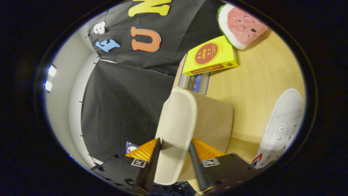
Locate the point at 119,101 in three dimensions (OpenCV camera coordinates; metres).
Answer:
(-0.702, 0.021, 0.912)

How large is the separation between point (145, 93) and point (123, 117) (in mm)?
446

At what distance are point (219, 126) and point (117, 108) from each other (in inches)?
43.86

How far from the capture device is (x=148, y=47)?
62.1cm

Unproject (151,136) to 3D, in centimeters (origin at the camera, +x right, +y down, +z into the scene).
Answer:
(-31.0, 53.0, 98.8)

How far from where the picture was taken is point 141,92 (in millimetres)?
954

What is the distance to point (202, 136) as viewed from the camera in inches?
5.44

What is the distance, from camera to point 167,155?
0.115 metres

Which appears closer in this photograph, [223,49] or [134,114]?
[223,49]

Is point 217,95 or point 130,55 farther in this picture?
point 130,55

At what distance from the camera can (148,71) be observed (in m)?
0.943

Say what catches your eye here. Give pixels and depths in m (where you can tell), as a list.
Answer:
- white shoe (282, 128)
- box lid (177, 128): 0.126 m

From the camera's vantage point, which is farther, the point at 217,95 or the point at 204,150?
the point at 217,95

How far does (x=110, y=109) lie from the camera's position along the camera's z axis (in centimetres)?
88.4

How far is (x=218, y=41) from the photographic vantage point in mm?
240

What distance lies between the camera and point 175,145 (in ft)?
0.385

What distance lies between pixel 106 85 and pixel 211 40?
1245 millimetres

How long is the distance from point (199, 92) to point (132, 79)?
0.860 metres
